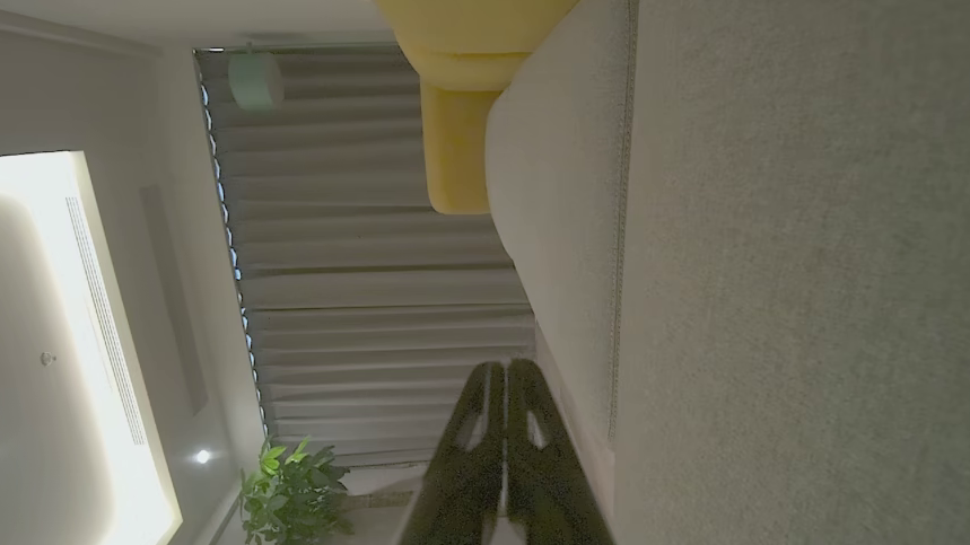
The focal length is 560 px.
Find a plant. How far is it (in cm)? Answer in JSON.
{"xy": [296, 490], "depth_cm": 350.9}
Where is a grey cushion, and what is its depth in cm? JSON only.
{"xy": [557, 146], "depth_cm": 69.8}
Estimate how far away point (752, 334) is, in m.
0.21
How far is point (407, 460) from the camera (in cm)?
446.4
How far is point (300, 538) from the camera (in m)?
3.49
